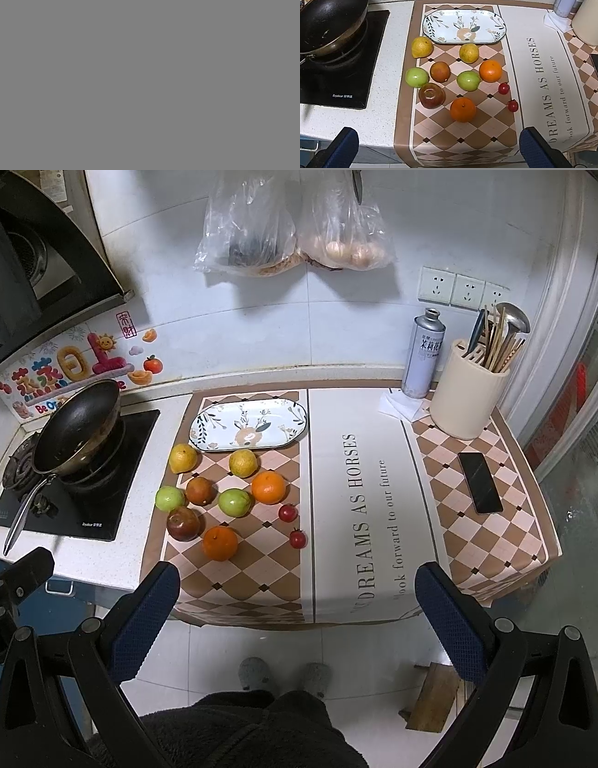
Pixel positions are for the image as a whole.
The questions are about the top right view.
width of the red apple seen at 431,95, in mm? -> 63
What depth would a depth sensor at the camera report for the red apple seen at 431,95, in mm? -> 470
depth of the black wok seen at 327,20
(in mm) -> 618
